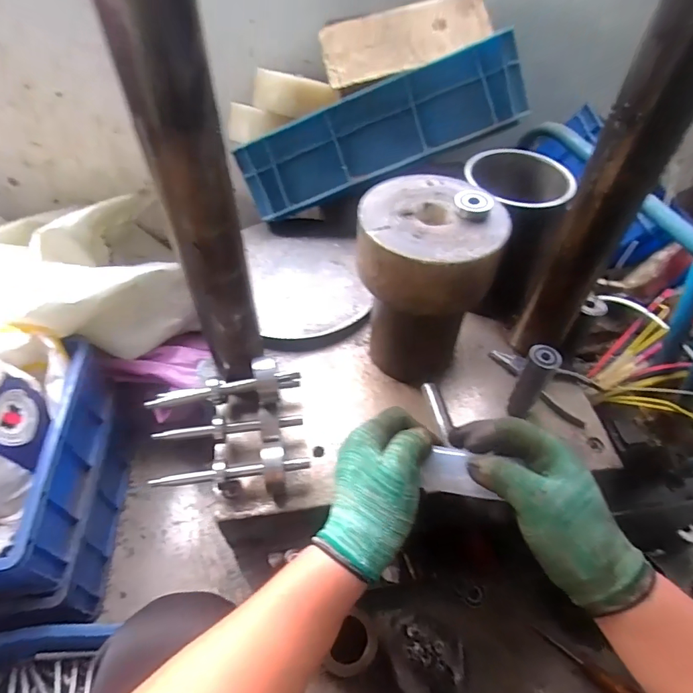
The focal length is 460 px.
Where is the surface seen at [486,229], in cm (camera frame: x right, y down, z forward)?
(13.4, -11.2, 44.3)

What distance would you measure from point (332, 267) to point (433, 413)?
0.917 feet

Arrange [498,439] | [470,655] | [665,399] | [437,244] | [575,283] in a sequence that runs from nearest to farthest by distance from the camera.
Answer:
[498,439] < [437,244] < [575,283] < [665,399] < [470,655]

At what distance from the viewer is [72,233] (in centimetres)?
84.1

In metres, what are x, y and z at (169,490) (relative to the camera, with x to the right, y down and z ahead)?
(-0.366, 0.298, 0.950)

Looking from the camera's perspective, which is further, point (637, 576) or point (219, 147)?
point (219, 147)

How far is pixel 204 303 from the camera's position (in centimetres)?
47.1

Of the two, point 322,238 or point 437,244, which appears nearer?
point 437,244

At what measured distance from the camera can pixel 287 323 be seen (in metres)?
0.637

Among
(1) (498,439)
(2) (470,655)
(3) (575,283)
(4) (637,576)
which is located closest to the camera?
(4) (637,576)

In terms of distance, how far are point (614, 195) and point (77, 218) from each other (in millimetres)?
855

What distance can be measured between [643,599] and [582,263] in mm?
340

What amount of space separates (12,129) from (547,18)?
3.279ft

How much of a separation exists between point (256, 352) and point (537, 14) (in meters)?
0.837

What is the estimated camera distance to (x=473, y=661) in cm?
75.0

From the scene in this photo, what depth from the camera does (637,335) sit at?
2.192ft

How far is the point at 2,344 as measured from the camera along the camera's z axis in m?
0.797

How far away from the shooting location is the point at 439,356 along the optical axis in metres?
0.602

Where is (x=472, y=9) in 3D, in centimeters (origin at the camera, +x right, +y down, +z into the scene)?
(18.1, -48.7, 66.5)

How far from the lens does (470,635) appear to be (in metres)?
0.773

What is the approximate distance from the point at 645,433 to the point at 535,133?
53.5 cm

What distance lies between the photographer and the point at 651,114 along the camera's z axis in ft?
1.254

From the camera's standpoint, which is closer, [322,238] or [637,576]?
[637,576]
